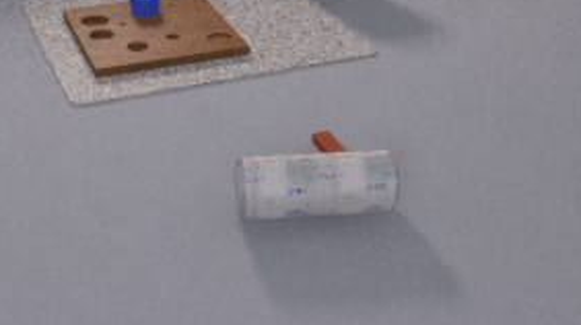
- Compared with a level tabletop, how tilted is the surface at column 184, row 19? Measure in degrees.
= 0
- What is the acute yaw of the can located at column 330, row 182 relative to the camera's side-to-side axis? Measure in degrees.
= 9
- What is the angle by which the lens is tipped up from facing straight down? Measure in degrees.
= 58
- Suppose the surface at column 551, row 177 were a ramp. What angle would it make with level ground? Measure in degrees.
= 0
